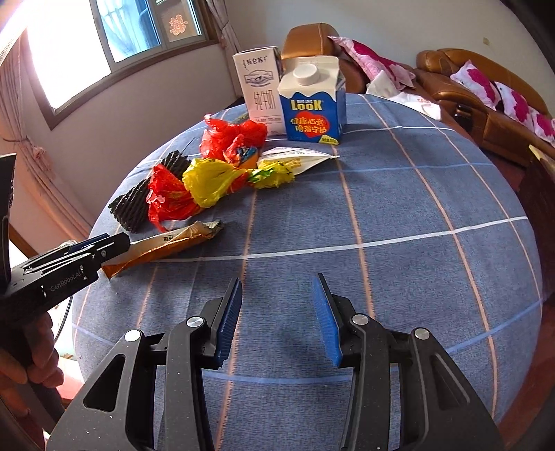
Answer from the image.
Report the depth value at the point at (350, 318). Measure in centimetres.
8.1
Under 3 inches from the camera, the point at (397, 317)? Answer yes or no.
no
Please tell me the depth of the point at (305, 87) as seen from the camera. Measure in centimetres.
20.9
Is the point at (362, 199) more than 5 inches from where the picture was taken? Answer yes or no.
yes
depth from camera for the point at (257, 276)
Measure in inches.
6.2
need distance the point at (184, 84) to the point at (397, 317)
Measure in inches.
79.5
